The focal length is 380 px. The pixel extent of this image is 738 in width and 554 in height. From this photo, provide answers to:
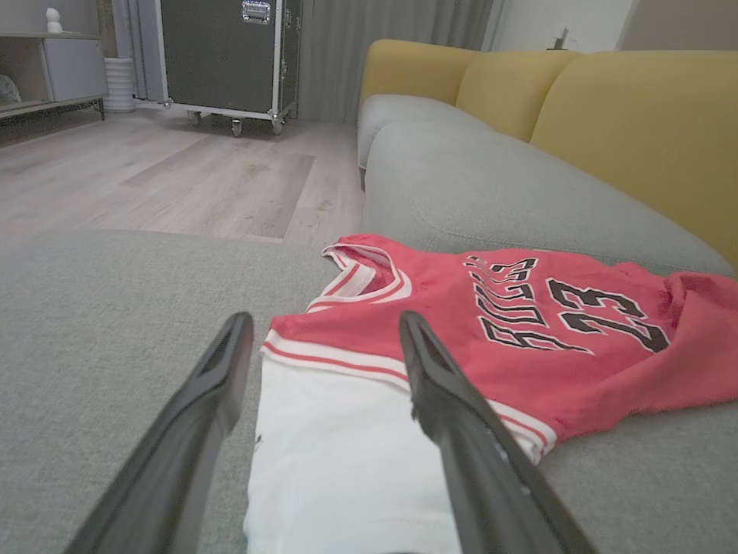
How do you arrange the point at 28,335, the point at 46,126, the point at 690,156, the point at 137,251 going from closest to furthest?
the point at 28,335
the point at 137,251
the point at 690,156
the point at 46,126

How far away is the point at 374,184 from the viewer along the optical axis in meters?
1.08

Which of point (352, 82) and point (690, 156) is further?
point (352, 82)

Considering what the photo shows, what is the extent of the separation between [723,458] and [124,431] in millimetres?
308

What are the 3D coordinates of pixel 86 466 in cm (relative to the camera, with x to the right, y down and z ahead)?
(-12.2, 8.2, 14.3)

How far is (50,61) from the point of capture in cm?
174.7

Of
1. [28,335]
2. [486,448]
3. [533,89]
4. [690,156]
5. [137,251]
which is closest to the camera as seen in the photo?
[486,448]

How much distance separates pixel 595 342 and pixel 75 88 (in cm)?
273.2

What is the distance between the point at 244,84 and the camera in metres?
2.21

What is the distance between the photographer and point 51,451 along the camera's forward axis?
14.6cm

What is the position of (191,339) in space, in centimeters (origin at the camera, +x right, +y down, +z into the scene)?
(-11.1, 3.9, 22.2)

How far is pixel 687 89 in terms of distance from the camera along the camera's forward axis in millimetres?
878

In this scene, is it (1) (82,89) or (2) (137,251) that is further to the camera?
(1) (82,89)

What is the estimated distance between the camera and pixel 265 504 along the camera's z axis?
143 mm

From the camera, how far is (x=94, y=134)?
77.89 inches

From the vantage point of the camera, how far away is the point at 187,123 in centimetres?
249.7

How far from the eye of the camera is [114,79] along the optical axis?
94.48 inches

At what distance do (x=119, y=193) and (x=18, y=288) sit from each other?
1.30 metres

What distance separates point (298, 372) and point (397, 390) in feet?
0.18

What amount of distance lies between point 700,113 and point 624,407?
2.987 ft

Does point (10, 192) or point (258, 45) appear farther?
point (258, 45)

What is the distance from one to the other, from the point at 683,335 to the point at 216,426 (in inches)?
11.66

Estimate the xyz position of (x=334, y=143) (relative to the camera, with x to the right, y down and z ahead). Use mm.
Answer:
(-239, -901, 2566)
